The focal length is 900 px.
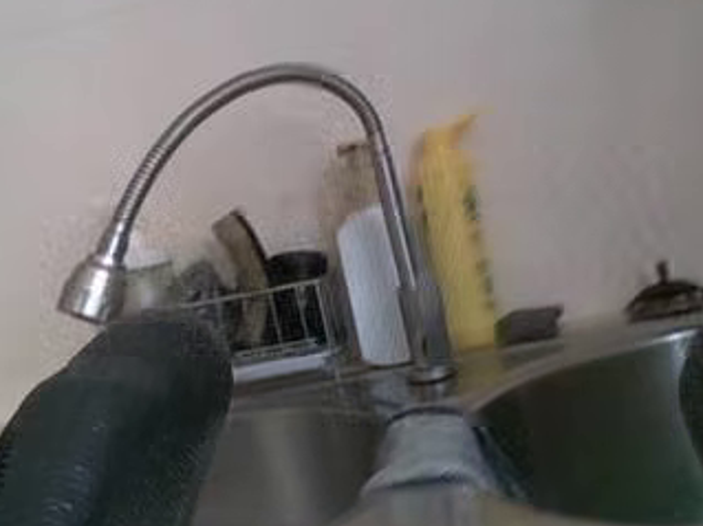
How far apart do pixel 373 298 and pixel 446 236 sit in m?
0.081

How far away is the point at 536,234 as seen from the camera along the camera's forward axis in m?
0.791

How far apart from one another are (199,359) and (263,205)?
0.740 meters

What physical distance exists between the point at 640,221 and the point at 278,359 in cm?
34.0

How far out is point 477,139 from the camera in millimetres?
791

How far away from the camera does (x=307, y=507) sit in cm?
71.8

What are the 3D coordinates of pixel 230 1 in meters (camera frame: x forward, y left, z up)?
(0.824, 0.112, 0.242)

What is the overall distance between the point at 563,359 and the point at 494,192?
178mm

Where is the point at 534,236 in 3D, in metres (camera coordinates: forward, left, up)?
(0.791, -0.163, 0.024)

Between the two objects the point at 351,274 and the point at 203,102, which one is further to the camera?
the point at 351,274

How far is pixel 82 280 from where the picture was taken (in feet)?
1.895

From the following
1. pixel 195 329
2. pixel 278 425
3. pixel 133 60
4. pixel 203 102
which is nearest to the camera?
pixel 195 329

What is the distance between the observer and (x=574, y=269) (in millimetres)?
790

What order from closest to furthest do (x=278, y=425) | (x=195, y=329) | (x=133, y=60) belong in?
(x=195, y=329) → (x=278, y=425) → (x=133, y=60)

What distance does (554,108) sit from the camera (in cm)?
78.2

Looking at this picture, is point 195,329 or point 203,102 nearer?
point 195,329

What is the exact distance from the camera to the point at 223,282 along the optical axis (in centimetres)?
77.4

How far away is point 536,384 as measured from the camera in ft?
2.151

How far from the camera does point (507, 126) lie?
78.7cm

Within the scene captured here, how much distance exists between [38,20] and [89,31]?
2.01 inches

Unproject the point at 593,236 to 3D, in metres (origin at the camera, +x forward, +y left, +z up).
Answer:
(0.785, -0.215, 0.024)

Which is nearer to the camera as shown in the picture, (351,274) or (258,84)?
(258,84)

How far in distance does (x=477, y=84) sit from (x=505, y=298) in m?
0.193
